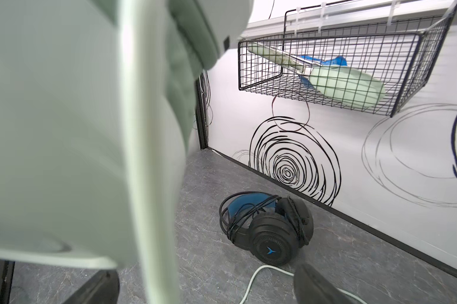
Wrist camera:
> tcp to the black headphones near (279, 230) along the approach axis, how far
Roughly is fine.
0.22m.
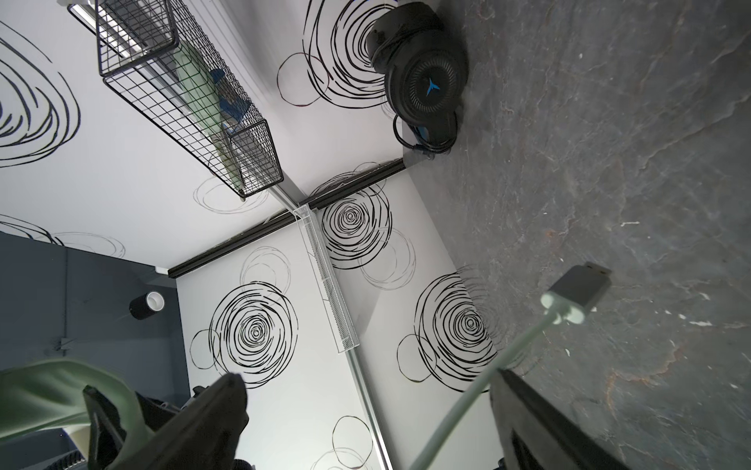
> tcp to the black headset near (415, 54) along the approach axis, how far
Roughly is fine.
0.29m.
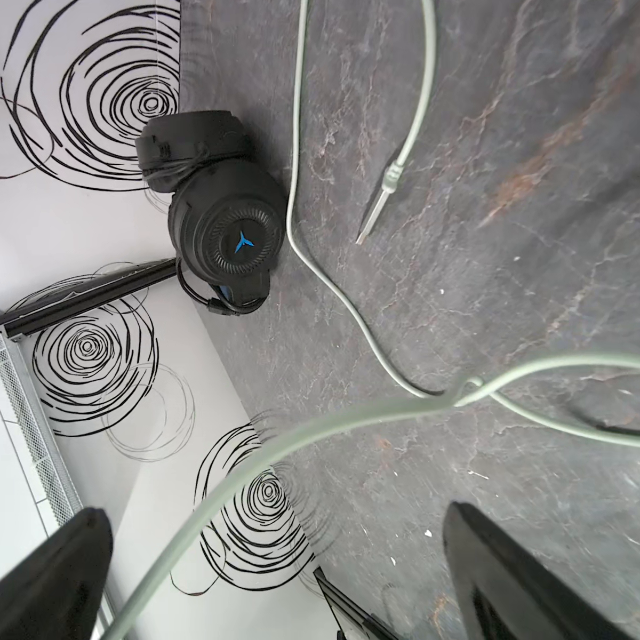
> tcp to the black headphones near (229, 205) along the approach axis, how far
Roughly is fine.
0.22m.
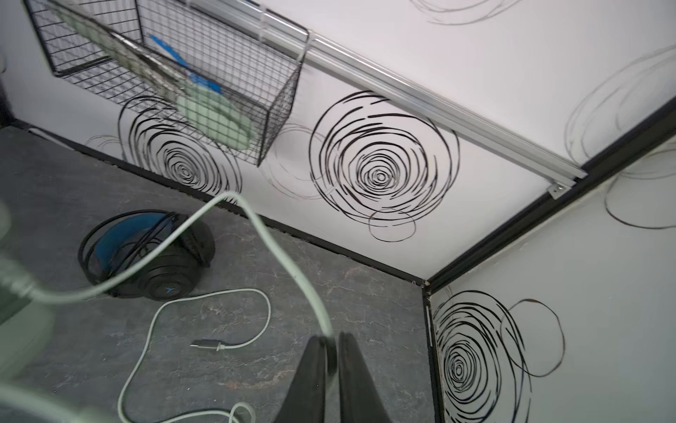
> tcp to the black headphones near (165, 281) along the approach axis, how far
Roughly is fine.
0.25m.
